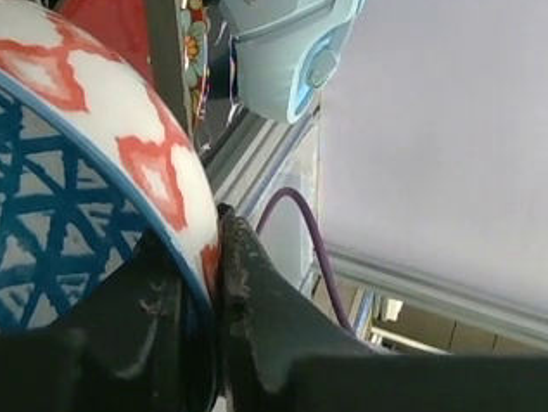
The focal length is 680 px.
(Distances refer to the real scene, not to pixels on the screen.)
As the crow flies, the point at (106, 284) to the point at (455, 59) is 563 mm.
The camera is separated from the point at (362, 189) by 765 mm.
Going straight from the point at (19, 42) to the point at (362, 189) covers 681 mm.
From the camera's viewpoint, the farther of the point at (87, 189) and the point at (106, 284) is the point at (87, 189).
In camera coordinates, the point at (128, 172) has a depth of 99 mm.
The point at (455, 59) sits 610 mm from the camera.
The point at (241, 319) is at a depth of 92 mm.
